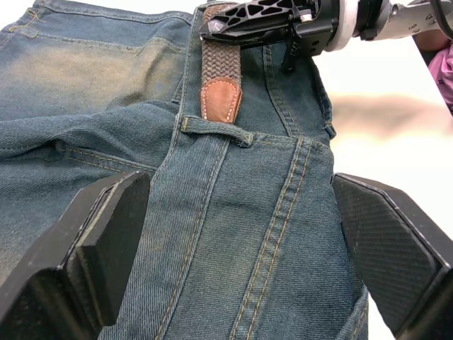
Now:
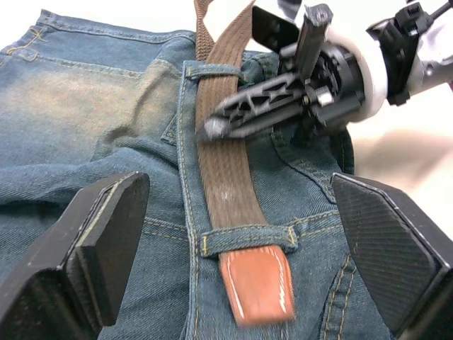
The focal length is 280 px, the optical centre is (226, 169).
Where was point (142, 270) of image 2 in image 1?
hidden
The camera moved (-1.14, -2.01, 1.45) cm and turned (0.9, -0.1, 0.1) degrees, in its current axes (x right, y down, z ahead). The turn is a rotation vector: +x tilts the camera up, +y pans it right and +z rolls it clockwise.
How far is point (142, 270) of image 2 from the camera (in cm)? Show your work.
In image 1: hidden, so can't triangulate
Estimated depth ≈ 18.5 cm
